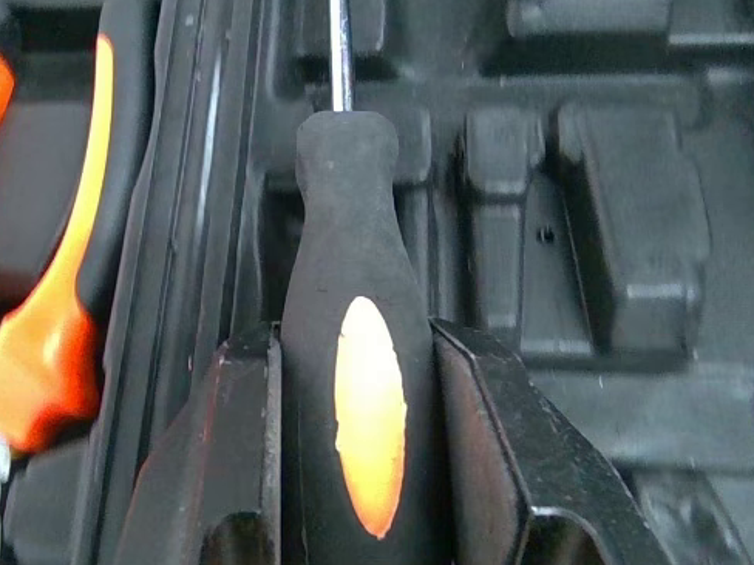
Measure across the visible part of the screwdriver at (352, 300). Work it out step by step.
Real size ~ 1.9 cm
Edge pixels: (286, 301), (422, 300)
Size in the image = sqrt((422 - 286)**2 + (301 - 300)**2) = 136 px
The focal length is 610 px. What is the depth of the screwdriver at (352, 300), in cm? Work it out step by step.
Depth = focal length * real size / size in the image = 610 * 1.9 / 136 = 8.5 cm
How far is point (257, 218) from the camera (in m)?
0.121
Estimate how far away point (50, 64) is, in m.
0.149
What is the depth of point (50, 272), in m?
0.119
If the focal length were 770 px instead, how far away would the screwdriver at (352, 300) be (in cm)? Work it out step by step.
Depth = focal length * real size / size in the image = 770 * 1.9 / 136 = 10.8 cm
